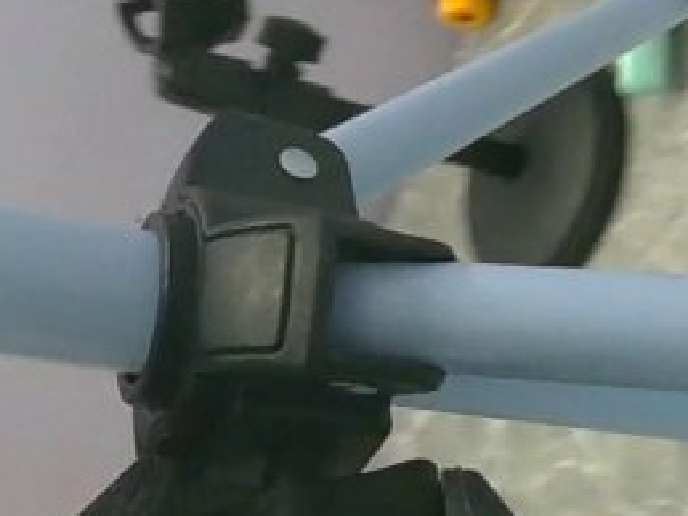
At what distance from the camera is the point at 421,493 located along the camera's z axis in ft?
0.453

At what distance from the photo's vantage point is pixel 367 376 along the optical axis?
0.130m

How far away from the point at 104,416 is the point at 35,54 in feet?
0.844

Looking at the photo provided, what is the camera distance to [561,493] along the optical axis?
1.627 feet

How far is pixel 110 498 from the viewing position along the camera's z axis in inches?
4.97

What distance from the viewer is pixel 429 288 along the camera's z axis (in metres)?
0.130

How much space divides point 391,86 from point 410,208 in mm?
75

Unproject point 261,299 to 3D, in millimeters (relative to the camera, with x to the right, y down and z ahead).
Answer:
(-9, 5, 130)

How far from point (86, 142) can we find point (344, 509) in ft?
1.832

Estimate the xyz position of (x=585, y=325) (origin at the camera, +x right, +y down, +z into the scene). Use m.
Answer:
(0.027, 0.008, 0.127)

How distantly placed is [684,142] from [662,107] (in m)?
0.023

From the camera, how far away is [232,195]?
14.6 centimetres

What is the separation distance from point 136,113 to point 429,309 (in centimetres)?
55.8

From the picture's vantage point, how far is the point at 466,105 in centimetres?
21.1

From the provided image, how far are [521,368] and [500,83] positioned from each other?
10.2 cm

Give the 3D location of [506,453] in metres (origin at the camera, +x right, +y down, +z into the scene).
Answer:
(0.077, 0.093, 0.540)

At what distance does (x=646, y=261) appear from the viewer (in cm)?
46.8

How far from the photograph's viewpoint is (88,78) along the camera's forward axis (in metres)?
0.647
